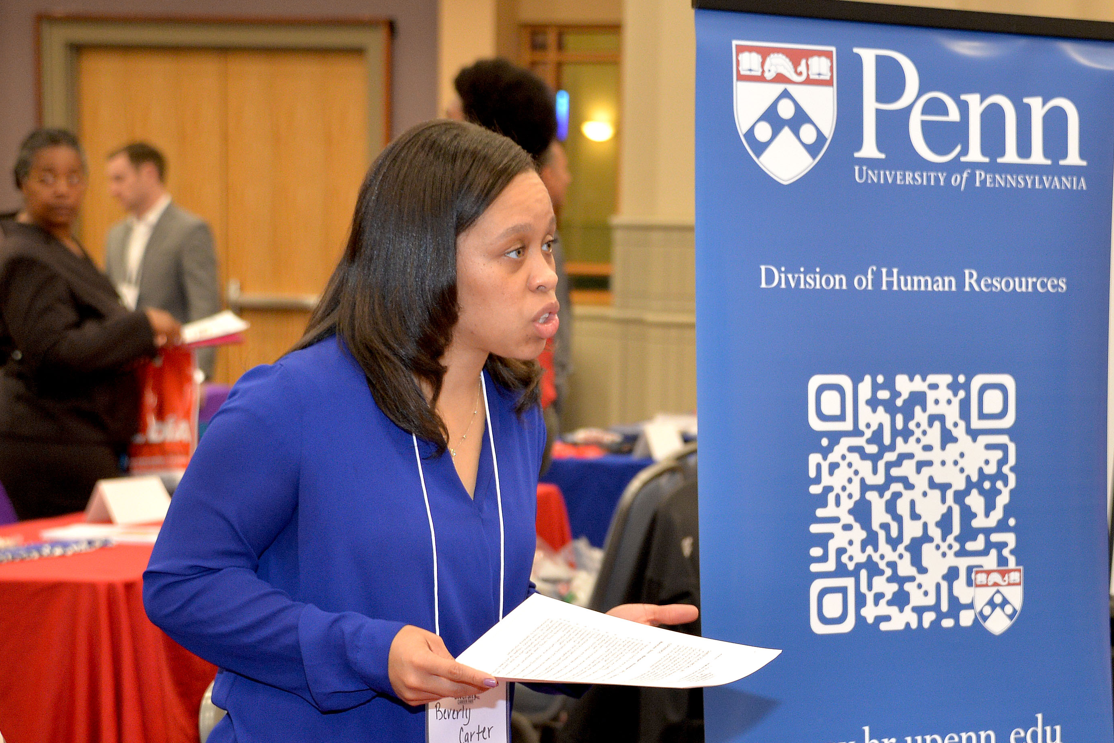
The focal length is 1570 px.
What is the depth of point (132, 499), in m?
4.195
